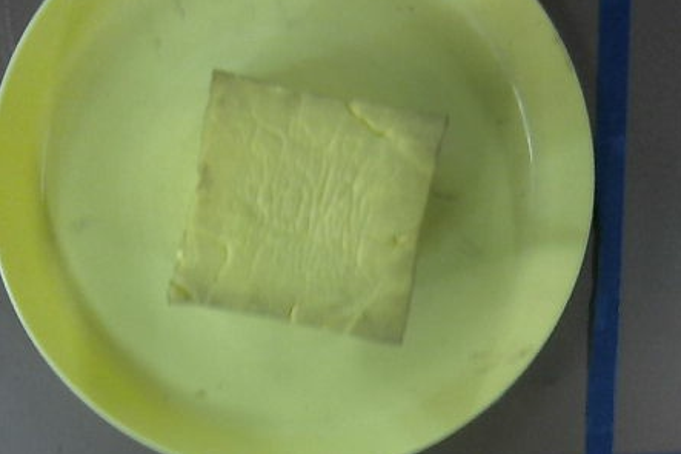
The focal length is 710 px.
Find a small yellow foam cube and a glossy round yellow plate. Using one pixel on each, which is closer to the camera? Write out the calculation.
Small yellow foam cube: pixel (306, 208), depth ≈ 17.5 cm
Glossy round yellow plate: pixel (85, 382), depth ≈ 22.7 cm
Compare the depths: 17.5 < 22.7
Answer: small yellow foam cube
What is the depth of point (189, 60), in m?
0.222
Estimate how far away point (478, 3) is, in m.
0.213
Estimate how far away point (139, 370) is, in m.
0.238
